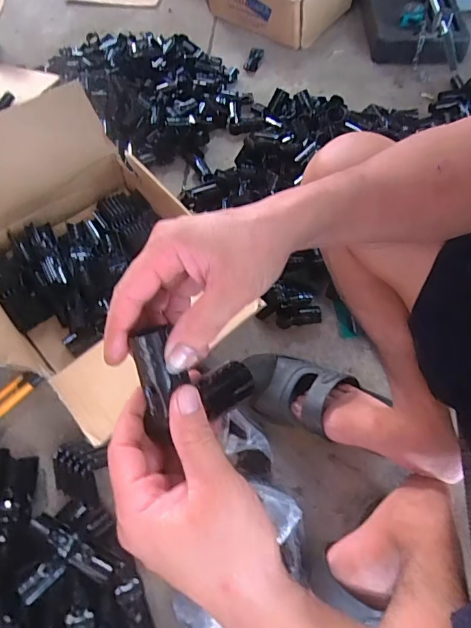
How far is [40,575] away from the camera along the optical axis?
2.116 ft

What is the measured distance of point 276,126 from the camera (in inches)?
35.85

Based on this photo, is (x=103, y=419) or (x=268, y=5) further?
(x=268, y=5)

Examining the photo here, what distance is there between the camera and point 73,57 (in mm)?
1094

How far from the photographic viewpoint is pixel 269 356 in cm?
76.1

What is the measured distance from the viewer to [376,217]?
1.118ft

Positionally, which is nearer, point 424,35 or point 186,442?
point 186,442

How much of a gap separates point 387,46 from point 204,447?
47.88 inches

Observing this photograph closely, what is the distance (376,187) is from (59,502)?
0.658 metres

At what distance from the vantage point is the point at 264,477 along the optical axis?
684 millimetres

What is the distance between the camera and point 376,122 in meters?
0.819

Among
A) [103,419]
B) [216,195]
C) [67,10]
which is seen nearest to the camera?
[103,419]

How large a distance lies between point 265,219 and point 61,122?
63.9 cm

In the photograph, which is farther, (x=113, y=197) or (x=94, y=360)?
(x=113, y=197)

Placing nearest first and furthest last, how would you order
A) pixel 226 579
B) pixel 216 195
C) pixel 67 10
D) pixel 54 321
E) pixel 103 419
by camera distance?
1. pixel 226 579
2. pixel 103 419
3. pixel 54 321
4. pixel 216 195
5. pixel 67 10

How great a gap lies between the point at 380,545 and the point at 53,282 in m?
0.628

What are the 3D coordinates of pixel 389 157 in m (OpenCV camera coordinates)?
(0.130, -0.132, 0.350)

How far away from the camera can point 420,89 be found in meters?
1.064

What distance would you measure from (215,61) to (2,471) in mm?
1032

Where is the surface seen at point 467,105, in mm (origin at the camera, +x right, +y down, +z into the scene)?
(547, -492, 957)

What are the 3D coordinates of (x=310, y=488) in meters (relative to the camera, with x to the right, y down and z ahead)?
(0.117, 0.263, 0.701)

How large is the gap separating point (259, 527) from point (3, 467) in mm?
580

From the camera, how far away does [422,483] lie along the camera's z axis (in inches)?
24.96
